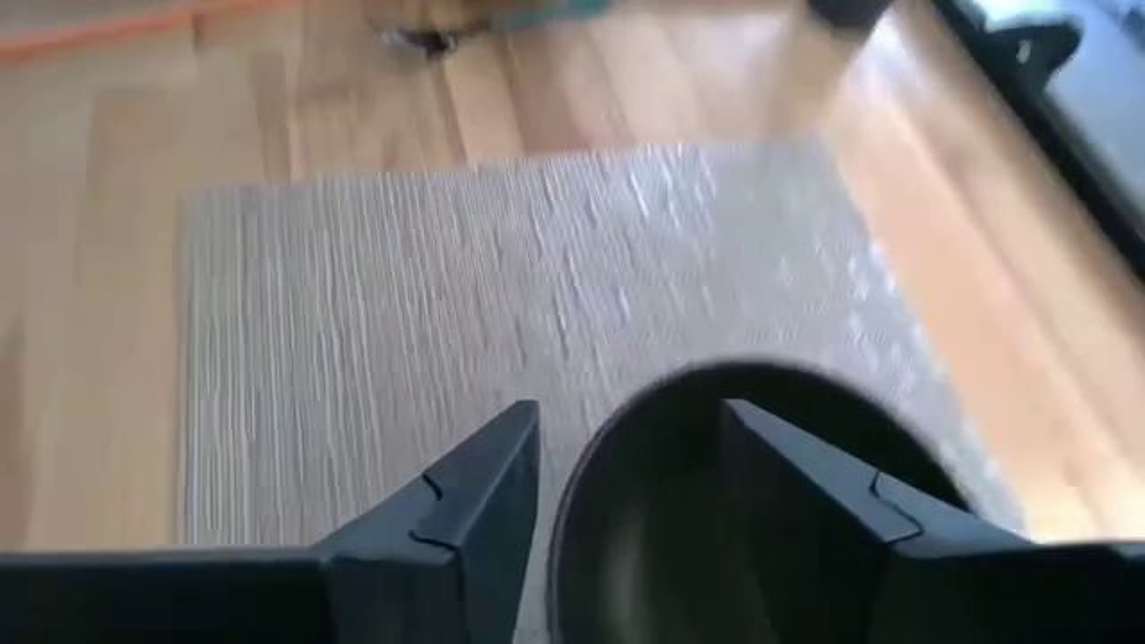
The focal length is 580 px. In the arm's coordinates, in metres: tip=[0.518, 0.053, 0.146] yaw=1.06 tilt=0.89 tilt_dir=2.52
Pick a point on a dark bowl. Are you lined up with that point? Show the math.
Dark bowl: at (650, 578)
Where the gripper would land, going straight down: (581, 514)
Offset right in the picture: about 0.032 m
Offset up in the picture: about -0.013 m
Picture right, in the arm's axes = (cos(yaw), sin(yaw)) = (cos(1.06), sin(1.06)) = (0.489, 0.872)
Picture up, in the arm's axes = (-sin(yaw), cos(yaw)) = (-0.872, 0.489)
Move = offset right * picture right + offset up * picture up = 0.032 * (0.489, 0.872) + (-0.013) * (-0.872, 0.489) = (0.027, 0.022) m
New position = tip + move = (0.518, 0.053) + (0.027, 0.022) = (0.545, 0.075) m
Length of the move = sqrt(0.027^2 + 0.022^2) = 0.035 m
Lined up (within 0.02 m)? 0.035 >= 0.02, so no
